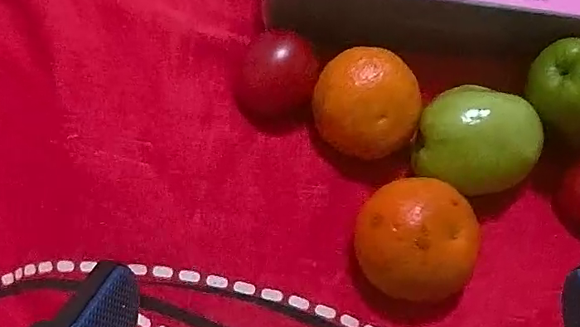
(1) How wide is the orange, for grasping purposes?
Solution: Approximately 4.0cm
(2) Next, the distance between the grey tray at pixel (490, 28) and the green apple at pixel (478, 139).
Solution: Approximately 4.8cm
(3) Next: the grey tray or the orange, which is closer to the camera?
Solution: The orange
